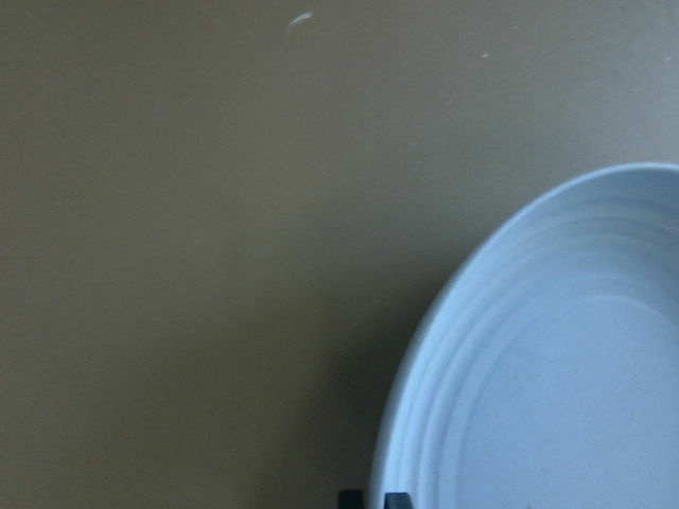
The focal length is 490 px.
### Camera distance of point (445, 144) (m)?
0.19 meters.

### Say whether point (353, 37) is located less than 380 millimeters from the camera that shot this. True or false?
True.

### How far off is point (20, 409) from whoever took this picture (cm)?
15 centimeters.

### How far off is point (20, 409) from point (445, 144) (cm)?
17 centimeters.

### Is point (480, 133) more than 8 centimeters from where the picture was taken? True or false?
True.

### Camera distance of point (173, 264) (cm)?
16 centimeters.

